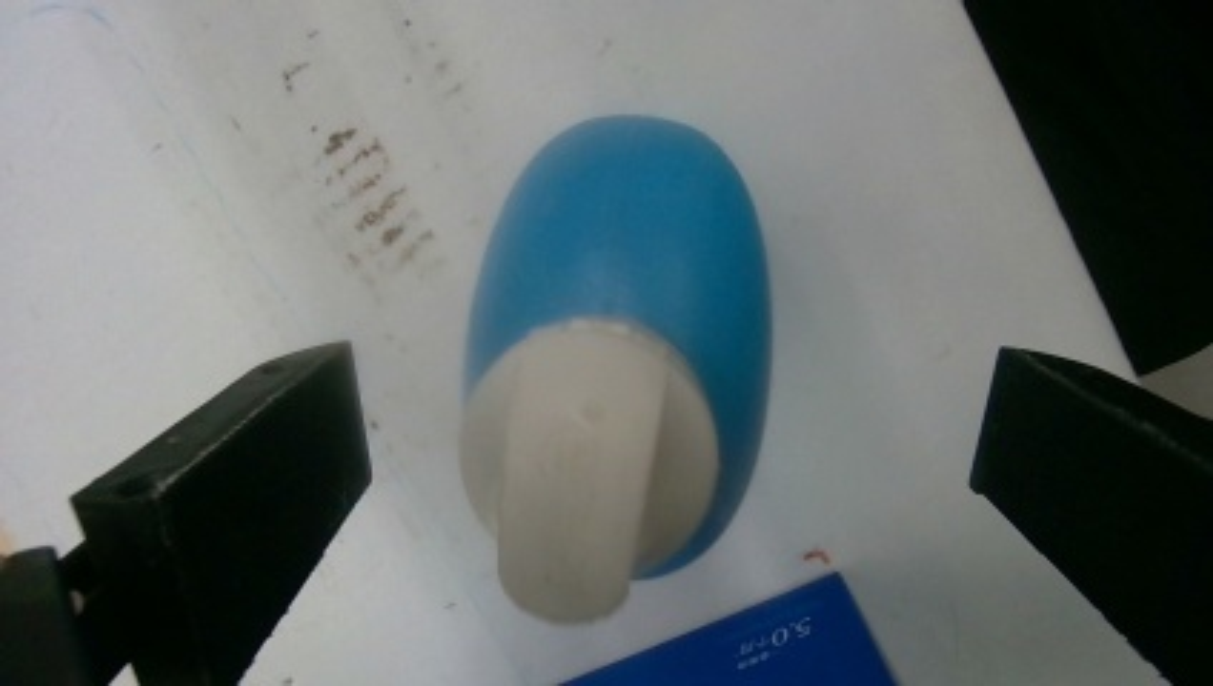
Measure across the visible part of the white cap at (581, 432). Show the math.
True size ~ 3.2 cm
Edge pixels: (540, 326), (637, 577)
Size in the image = sqrt((637 - 540)**2 + (577 - 326)**2) = 269 px
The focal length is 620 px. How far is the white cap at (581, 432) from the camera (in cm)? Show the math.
Distance from the camera = focal length * true size / size in the image = 620 * 3.2 / 269 = 7.4 cm
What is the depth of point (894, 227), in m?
0.24
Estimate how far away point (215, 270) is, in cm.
27.7
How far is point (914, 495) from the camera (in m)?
0.26
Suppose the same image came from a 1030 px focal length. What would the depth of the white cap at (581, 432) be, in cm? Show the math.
Distance from the camera = focal length * true size / size in the image = 1030 * 3.2 / 269 = 12.3 cm
